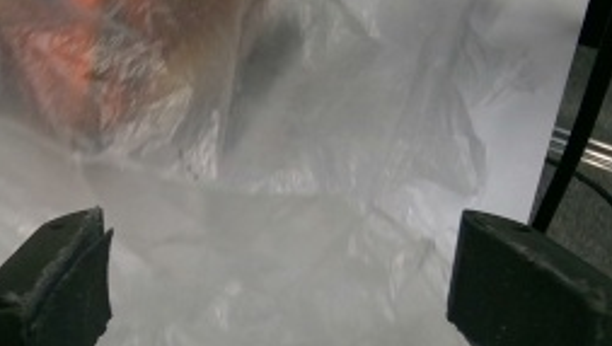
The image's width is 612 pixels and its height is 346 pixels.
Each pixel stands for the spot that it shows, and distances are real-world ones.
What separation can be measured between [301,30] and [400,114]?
79 mm

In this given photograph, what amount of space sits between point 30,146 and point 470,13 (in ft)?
0.83

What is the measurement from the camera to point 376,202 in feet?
0.73

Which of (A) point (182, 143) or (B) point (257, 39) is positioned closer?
(A) point (182, 143)

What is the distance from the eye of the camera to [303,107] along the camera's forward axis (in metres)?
0.26

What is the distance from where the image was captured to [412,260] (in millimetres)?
205

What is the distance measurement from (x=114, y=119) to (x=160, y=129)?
2.2cm

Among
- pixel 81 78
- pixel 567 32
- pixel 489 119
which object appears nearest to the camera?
pixel 81 78

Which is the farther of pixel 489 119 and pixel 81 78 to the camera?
pixel 489 119

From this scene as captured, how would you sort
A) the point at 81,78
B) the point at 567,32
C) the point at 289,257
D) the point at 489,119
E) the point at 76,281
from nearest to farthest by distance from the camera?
the point at 76,281 → the point at 289,257 → the point at 81,78 → the point at 489,119 → the point at 567,32

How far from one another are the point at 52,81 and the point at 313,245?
142mm

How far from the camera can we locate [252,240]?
20.3 centimetres

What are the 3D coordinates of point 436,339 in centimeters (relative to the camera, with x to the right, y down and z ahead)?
(4.4, 5.7, 18.2)

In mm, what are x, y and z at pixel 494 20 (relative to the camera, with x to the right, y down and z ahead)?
(107, -87, 326)

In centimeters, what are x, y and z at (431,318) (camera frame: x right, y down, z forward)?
(4.4, 5.1, 18.8)

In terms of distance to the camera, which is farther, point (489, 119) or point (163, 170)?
point (489, 119)

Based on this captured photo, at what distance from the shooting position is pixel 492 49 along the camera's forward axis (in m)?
0.30

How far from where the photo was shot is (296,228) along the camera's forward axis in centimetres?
20.9

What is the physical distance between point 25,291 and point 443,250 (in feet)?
0.56

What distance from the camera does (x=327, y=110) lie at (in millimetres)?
259

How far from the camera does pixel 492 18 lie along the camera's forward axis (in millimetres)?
327

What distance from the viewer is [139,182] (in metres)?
0.22
